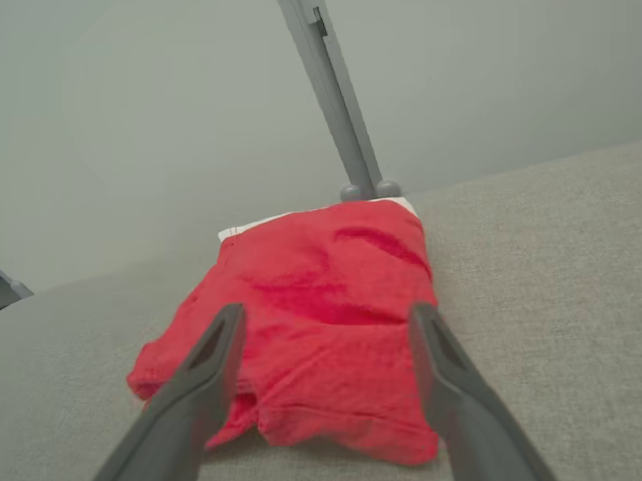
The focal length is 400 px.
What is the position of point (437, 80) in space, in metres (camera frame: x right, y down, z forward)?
(0.162, -0.223, 0.580)

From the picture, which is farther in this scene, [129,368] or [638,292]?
[129,368]

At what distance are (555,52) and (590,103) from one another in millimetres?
89

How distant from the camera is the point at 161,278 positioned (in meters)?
0.409

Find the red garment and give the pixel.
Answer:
(321,319)

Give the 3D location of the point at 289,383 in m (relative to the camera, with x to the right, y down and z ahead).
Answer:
(-0.013, 0.056, 0.152)

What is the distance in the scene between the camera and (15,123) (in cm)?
77.6

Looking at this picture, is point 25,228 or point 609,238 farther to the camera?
point 25,228

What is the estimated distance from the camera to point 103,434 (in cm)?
24.3

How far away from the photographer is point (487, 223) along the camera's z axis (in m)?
0.280

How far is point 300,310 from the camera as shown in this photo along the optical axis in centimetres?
20.2

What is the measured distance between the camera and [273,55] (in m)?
0.619

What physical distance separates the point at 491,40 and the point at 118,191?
0.719m

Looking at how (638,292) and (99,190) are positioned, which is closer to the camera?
(638,292)

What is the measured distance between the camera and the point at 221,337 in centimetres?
9.0

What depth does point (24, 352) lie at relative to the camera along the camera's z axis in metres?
0.392

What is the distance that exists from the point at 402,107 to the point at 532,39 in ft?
0.599

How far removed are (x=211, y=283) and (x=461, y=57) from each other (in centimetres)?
48.5
